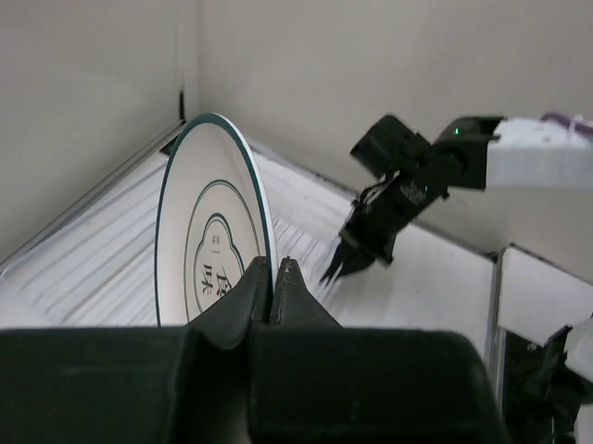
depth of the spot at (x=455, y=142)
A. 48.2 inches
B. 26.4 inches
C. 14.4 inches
C

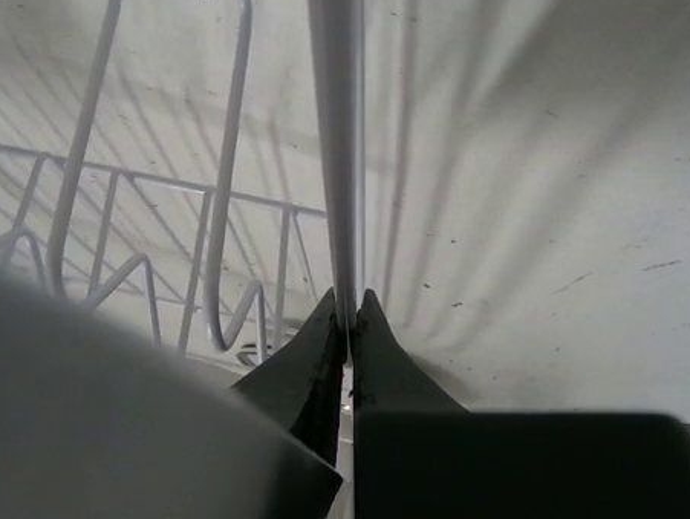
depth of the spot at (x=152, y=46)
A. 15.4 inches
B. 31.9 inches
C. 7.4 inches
C

